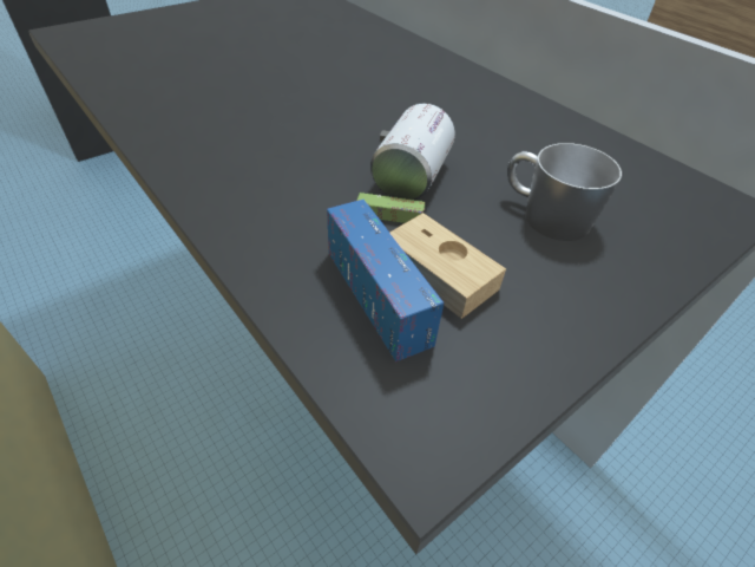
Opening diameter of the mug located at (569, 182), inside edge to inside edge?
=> 8.3 cm
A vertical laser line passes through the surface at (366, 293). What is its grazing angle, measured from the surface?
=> 0°
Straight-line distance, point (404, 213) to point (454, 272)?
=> 11.5 cm
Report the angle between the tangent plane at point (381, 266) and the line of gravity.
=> 90°
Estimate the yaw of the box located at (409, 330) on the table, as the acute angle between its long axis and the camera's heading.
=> 29°
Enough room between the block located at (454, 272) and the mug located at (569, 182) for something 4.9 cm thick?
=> Yes
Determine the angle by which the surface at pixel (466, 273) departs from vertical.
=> 90°
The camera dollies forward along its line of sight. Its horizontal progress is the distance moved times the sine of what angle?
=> 44°
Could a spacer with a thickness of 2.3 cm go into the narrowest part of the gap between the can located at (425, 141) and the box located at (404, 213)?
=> No
